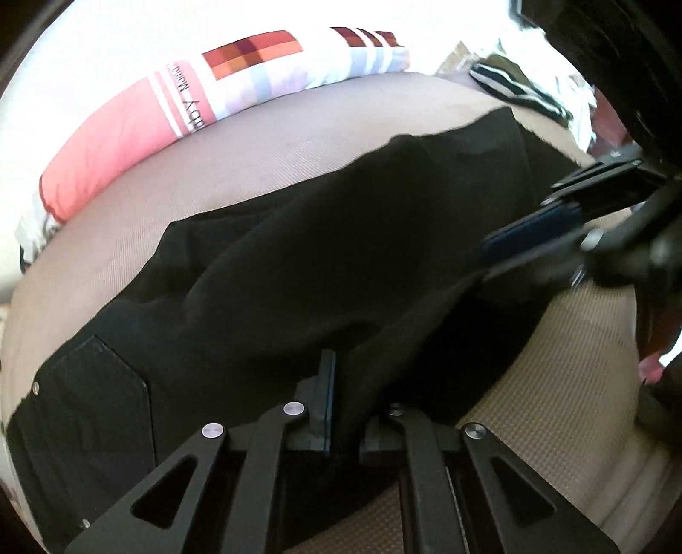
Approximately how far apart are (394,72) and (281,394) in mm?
734

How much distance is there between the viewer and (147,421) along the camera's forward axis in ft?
0.35

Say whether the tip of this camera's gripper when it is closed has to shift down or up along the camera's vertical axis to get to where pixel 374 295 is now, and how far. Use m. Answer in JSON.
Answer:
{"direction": "up", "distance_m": 0.031}

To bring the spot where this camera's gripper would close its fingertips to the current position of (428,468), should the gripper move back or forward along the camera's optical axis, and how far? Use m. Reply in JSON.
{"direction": "back", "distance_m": 0.081}

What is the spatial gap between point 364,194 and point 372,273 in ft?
0.20

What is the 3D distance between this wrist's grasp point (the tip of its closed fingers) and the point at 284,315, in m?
0.04

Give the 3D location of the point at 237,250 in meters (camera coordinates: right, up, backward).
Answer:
(-0.062, 0.023, -0.147)

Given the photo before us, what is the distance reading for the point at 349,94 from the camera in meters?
0.38

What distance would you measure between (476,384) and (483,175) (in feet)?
0.58

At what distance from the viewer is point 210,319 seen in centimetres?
13.1

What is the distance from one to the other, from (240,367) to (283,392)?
0.03 m

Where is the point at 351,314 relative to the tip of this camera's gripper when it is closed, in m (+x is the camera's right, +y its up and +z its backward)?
(0.005, 0.022, -0.005)

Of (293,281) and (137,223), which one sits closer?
(293,281)

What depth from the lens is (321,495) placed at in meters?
0.09

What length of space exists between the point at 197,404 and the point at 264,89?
19.31 inches

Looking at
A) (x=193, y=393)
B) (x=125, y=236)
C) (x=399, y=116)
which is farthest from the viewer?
(x=399, y=116)

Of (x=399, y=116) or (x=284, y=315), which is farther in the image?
(x=399, y=116)

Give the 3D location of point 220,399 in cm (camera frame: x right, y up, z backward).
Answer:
(-6.1, -5.6, -11.4)

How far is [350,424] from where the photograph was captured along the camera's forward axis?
0.248 ft

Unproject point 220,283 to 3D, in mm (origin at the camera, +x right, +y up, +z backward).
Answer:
(-69, 3, -137)

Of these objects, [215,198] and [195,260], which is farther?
[215,198]

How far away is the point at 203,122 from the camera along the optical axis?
34.3 cm

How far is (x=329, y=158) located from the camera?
250mm

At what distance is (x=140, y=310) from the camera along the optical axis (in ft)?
0.48

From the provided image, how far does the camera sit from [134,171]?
12.25 inches

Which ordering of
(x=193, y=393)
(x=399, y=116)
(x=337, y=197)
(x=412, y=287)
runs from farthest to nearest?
(x=399, y=116)
(x=337, y=197)
(x=412, y=287)
(x=193, y=393)
